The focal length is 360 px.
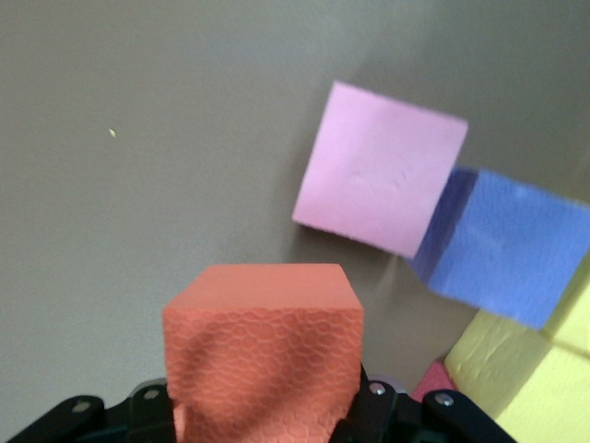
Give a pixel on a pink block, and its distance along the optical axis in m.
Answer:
(380,180), 0.153 m

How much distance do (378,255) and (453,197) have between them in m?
0.070

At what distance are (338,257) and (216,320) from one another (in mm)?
136

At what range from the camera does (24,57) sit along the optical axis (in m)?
0.214

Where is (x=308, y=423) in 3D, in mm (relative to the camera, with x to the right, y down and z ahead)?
(3, 60, 107)

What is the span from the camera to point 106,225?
0.235m

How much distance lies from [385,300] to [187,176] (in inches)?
5.88

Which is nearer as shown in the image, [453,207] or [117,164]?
[453,207]

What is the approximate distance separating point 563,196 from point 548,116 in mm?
48

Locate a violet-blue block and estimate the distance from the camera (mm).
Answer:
(507, 245), 154 mm

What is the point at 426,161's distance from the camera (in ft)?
0.490

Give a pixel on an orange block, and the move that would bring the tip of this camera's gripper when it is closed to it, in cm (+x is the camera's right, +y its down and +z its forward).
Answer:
(263,346), offset (0.1, -2.4, -6.1)

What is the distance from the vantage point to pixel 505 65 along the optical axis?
0.195 m

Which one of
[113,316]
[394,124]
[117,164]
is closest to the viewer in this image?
[394,124]

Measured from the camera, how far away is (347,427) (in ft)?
0.288

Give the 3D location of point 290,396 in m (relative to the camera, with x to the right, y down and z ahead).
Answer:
(-0.002, 0.051, 0.105)

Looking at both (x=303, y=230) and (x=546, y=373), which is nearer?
(x=546, y=373)

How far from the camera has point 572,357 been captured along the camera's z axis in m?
0.162

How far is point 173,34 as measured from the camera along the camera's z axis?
20.5cm

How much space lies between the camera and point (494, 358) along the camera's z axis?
193 millimetres
